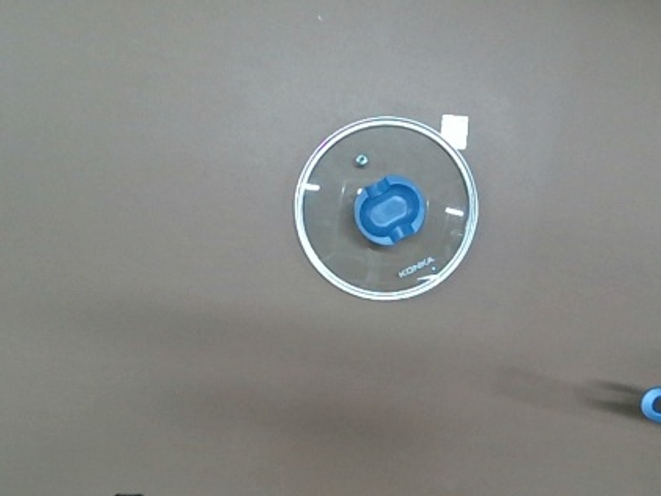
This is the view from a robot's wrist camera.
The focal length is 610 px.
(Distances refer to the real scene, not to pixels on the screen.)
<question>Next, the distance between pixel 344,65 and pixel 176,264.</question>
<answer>9.5 inches.</answer>
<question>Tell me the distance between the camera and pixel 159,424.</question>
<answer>23.4 inches.</answer>
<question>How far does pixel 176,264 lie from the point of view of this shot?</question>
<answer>22.9 inches.</answer>
